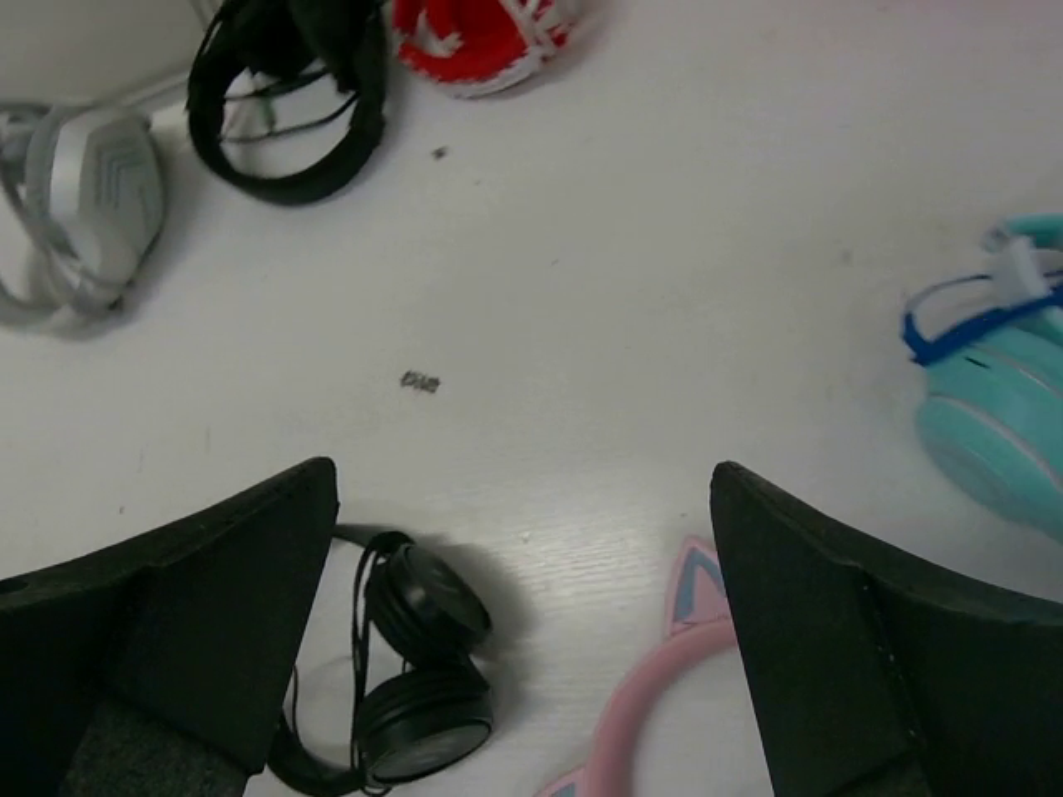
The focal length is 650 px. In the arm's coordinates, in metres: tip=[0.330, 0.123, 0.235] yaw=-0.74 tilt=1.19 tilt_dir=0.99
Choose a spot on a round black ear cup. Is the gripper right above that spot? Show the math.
Round black ear cup: pixel (422, 721)
Where the gripper would land: (687, 539)
Error right in the image ≈ -0.116 m
Error up in the image ≈ -0.085 m
Image right, in the arm's axes = (cos(yaw), sin(yaw)) = (cos(-0.74), sin(-0.74)) = (0.738, -0.674)
Image up, in the arm's axes = (-sin(yaw), cos(yaw)) = (0.674, 0.738)
Move = error right × image right + error up × image up = -0.116 × (0.738, -0.674) + (-0.085) × (0.674, 0.738) = (-0.143, 0.015) m
Target = tip + move = (0.330, 0.123) + (-0.143, 0.015) = (0.187, 0.138) m
Length of the move = √((-0.143)² + 0.015²) = 0.144 m
Lined up (within 0.02 m)? 0.144 ≥ 0.02, so no
